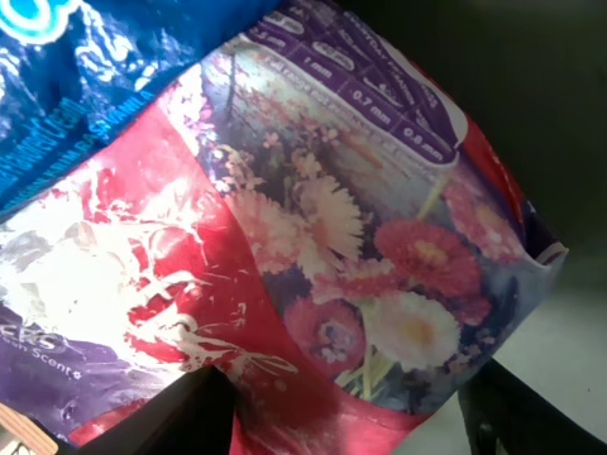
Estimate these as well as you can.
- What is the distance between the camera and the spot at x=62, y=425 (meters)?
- 0.111 meters
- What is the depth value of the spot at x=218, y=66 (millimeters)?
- 62 millimeters
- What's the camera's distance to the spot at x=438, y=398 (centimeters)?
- 7.1 centimeters
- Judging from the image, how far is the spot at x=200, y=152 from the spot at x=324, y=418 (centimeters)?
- 5.2 centimeters
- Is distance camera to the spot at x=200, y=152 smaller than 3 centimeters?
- no
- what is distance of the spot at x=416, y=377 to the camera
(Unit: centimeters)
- 6.8 centimeters
